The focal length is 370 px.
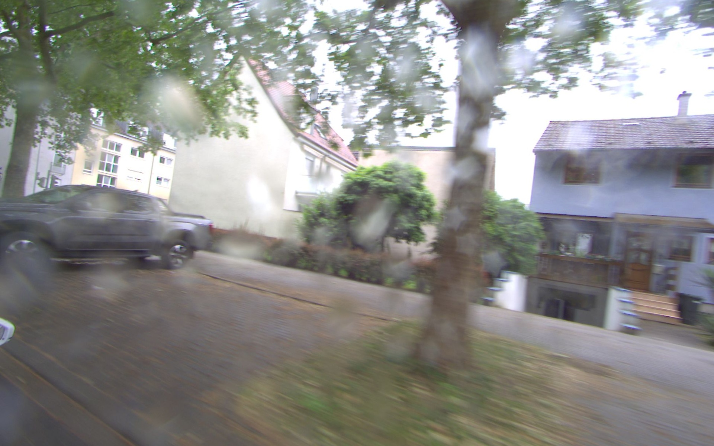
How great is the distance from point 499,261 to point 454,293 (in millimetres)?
10714

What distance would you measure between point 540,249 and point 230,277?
1318 centimetres

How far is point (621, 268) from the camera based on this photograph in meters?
13.1

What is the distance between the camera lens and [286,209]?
72.5 ft

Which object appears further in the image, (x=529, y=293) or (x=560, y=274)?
(x=529, y=293)

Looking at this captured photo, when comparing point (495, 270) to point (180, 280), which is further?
point (495, 270)

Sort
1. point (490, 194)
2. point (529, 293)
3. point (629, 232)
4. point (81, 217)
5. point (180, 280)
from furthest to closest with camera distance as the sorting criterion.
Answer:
point (529, 293)
point (629, 232)
point (180, 280)
point (81, 217)
point (490, 194)

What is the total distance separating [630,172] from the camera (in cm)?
1392

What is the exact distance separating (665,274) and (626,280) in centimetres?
264

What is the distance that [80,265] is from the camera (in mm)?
8592

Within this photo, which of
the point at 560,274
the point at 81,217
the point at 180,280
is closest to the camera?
the point at 81,217

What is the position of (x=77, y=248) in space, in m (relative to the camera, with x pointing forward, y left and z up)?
(7.52, 5.75, -0.30)

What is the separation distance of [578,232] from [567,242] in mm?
577

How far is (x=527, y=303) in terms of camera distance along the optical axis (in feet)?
55.0

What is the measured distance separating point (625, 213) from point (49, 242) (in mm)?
17490

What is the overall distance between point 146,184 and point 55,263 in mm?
44440

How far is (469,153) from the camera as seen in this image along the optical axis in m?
3.79

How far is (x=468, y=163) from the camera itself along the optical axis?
3.83 metres

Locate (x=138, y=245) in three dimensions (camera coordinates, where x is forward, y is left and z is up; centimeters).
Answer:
(863, 518, -27)

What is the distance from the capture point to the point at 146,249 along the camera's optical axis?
8.81 m

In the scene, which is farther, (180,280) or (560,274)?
(560,274)

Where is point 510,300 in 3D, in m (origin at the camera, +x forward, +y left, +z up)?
(12.37, -5.11, -2.20)

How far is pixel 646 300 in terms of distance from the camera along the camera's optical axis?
12.0 metres
